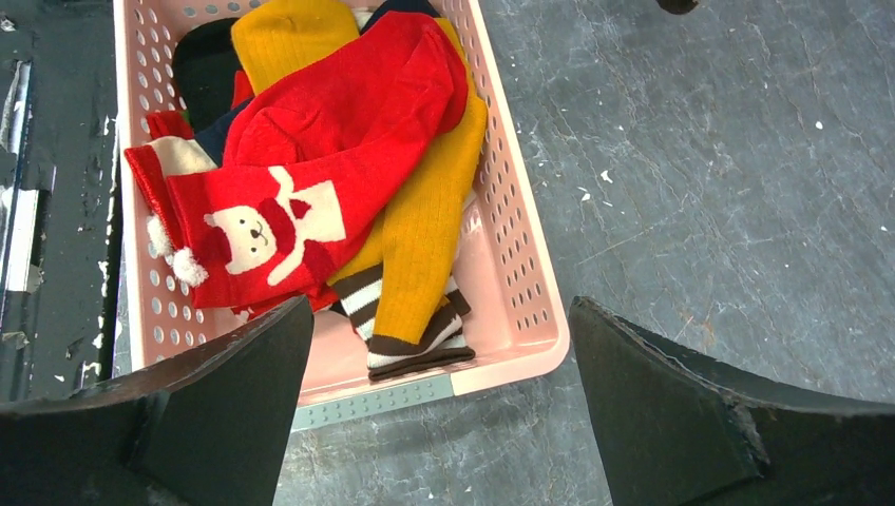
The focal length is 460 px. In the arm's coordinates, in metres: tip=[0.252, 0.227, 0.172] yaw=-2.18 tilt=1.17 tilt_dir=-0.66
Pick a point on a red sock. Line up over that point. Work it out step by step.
Red sock: at (330, 136)
Spot straight below the gripper: (416, 339)
Offset right in the picture ≈ -0.056 m
Offset up in the picture ≈ 0.121 m
Picture right, in the arm's axes = (cos(yaw), sin(yaw)) = (cos(-2.18), sin(-2.18)) = (-0.572, -0.820)
Picture up, in the arm's axes = (-sin(yaw), cos(yaw)) = (0.820, -0.572)
Move = offset right * picture right + offset up * picture up = -0.056 * (-0.572, -0.820) + 0.121 * (0.820, -0.572) = (0.131, -0.023) m
Target = tip + move = (0.252, 0.227) + (0.131, -0.023) = (0.383, 0.204) m
Distance to move = sqrt(0.131^2 + (-0.023)^2) = 0.133 m
Lined up already (within 0.02 m)? 0.133 >= 0.02, so no
